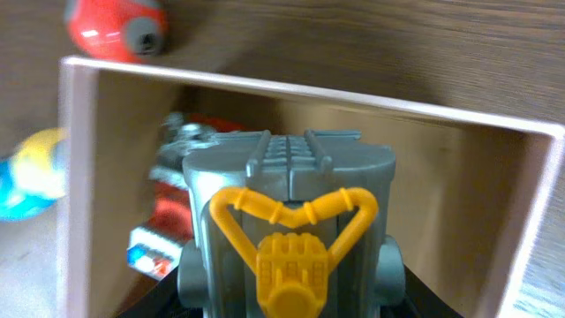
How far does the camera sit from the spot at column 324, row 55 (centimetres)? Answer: Somewhere near 19.2 centimetres.
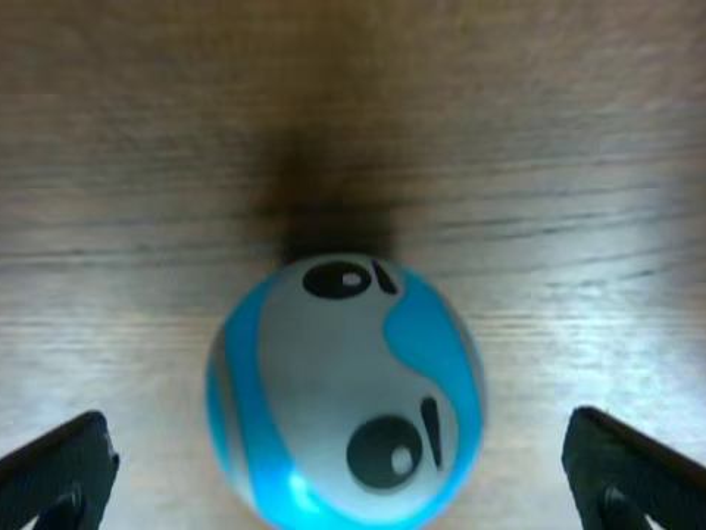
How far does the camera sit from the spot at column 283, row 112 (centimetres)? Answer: Somewhere near 11.2 centimetres.
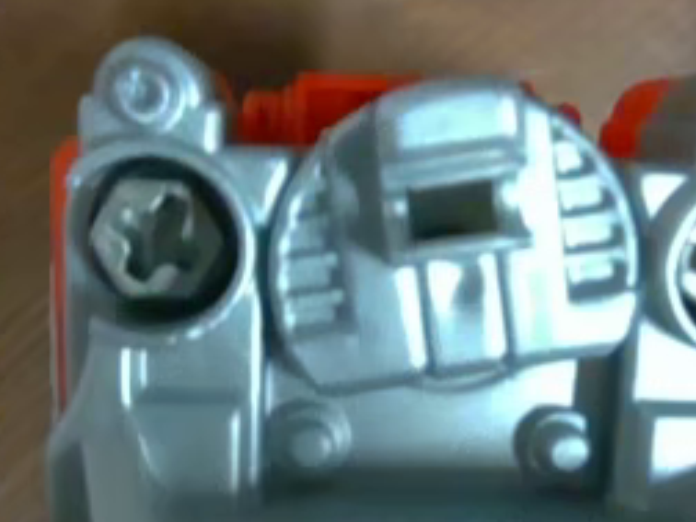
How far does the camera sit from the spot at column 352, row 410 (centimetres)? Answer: Somewhere near 6.3 centimetres.
